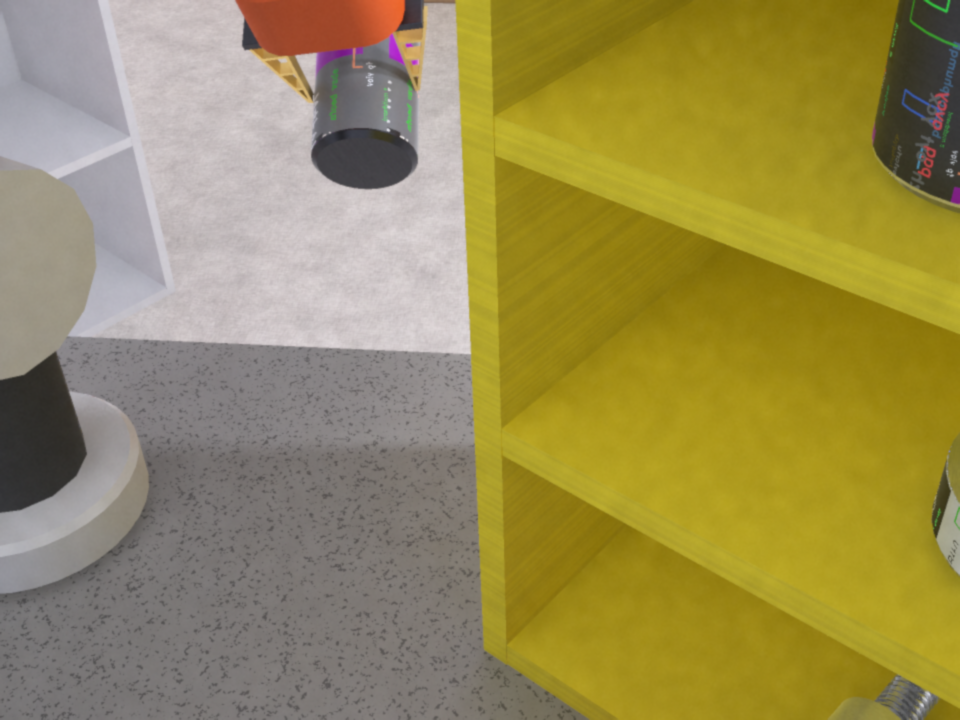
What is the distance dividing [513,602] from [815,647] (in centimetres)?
14.5

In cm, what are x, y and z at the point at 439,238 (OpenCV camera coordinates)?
(-6.9, -20.8, 201.4)

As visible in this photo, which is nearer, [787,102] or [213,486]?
[787,102]

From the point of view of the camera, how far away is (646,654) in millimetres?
558

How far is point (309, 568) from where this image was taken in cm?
62.5

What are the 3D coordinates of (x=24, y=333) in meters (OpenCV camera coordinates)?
(-0.213, -0.012, 0.551)

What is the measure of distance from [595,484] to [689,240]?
0.147 m

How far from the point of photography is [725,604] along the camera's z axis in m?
0.580

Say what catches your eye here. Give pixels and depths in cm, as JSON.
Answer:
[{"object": "can", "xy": [365, 116], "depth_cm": 78.7}]

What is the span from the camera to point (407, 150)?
0.802m

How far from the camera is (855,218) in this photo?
0.335 meters

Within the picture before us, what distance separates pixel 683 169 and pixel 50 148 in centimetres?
153.2

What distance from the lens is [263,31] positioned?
727 millimetres

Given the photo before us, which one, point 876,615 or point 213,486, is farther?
point 213,486

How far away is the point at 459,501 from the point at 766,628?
7.21 inches

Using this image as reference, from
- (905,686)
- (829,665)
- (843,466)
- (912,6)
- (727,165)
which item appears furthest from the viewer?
(829,665)

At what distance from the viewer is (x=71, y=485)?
0.630m

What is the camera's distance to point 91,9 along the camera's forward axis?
5.329 ft
